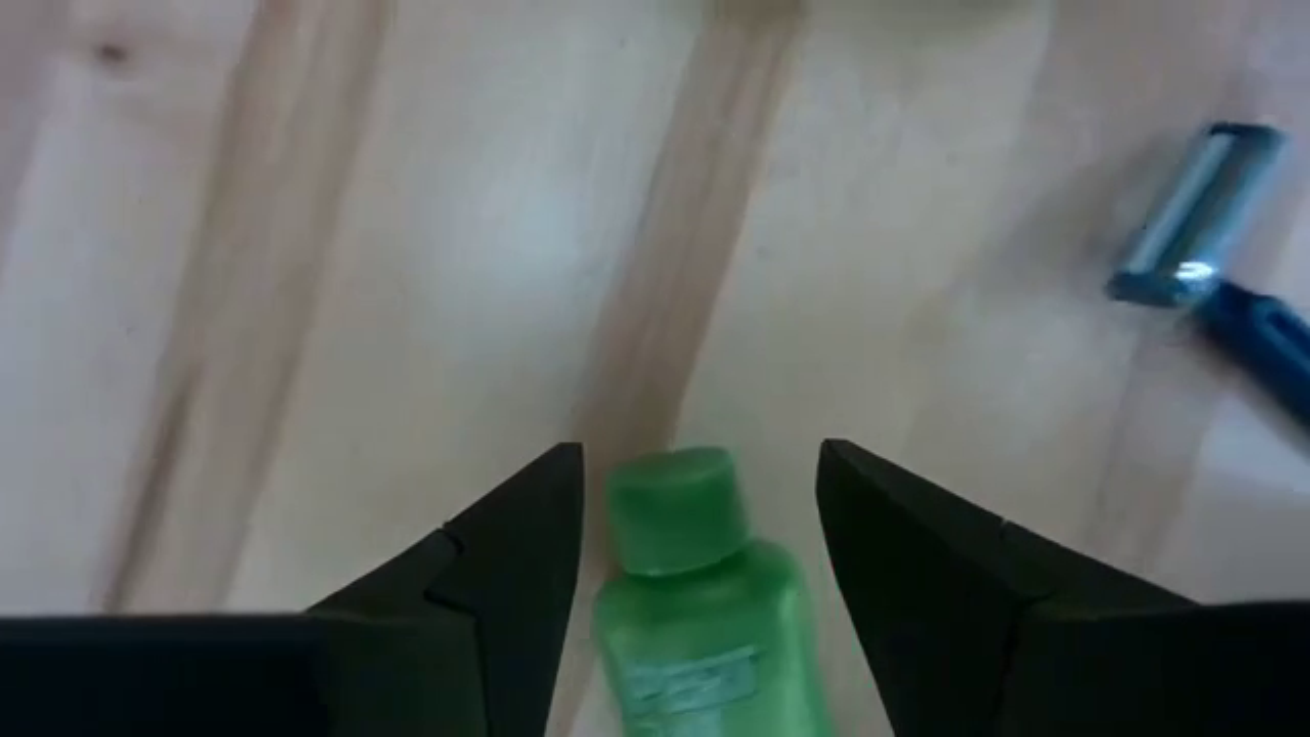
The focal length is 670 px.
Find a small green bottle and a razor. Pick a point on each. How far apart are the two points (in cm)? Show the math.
Small green bottle: pixel (692, 594), depth: about 10.7 cm
Razor: pixel (1208, 277), depth: about 11.0 cm
Gap across the image: about 10.0 cm
Depth gap = 11.0 - 10.7 = 0.3 cm
Total distance = sqrt(gap across the image^2 + depth gap^2) = sqrt(10.0^2 + 0.3^2) = 10.0 cm
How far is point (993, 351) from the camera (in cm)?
12.8
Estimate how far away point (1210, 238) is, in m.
0.111
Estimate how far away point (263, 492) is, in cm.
12.7
